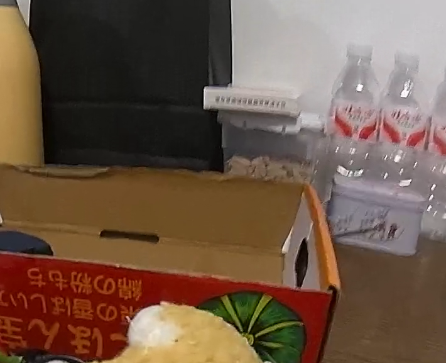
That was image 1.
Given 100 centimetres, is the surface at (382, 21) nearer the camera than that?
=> yes
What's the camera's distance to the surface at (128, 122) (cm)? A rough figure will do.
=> The surface at (128, 122) sits 56 centimetres from the camera.
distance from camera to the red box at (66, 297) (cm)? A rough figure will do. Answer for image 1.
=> From where the picture was taken, the red box at (66, 297) is about 21 centimetres away.
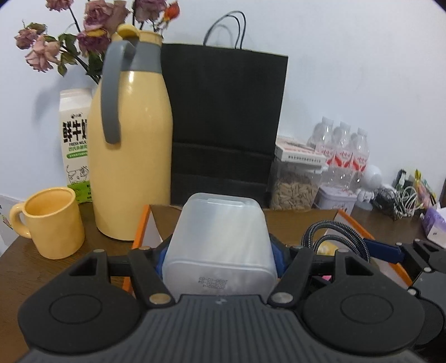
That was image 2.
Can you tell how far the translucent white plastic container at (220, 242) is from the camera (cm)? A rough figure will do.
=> The translucent white plastic container at (220, 242) is at a depth of 11 centimetres.
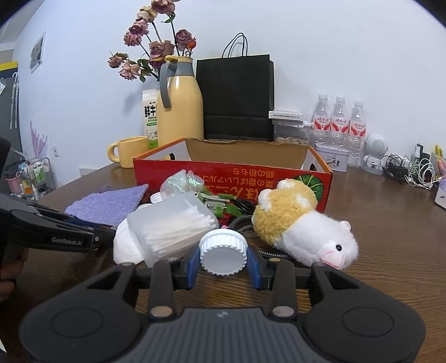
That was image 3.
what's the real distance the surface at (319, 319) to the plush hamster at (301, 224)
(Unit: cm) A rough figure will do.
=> The surface at (319, 319) and the plush hamster at (301, 224) sit about 14 centimetres from each other.
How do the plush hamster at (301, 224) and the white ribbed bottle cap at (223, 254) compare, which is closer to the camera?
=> Of the plush hamster at (301, 224) and the white ribbed bottle cap at (223, 254), nearest the camera position is the white ribbed bottle cap.
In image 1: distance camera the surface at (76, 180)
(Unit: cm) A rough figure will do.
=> The surface at (76, 180) appears at a camera distance of 44 centimetres.
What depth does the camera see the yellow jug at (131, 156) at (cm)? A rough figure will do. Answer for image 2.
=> The photo places the yellow jug at (131, 156) at a depth of 25 centimetres.
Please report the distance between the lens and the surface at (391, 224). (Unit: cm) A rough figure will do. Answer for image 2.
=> The depth at the surface at (391, 224) is 45 centimetres.
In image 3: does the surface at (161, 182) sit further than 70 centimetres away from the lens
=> no
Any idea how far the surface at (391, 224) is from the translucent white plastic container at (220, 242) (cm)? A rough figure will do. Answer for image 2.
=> The distance separating the surface at (391, 224) and the translucent white plastic container at (220, 242) is roughly 61 centimetres.
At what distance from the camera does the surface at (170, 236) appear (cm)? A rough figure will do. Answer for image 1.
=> The depth of the surface at (170, 236) is 44 centimetres.
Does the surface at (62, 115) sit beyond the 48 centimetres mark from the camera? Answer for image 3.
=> yes
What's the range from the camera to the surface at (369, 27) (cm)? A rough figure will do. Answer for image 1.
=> The surface at (369, 27) has a depth from the camera of 58 centimetres.
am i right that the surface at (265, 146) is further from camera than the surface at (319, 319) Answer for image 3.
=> yes
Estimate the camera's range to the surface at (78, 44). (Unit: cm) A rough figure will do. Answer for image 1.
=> The depth at the surface at (78, 44) is 56 centimetres.
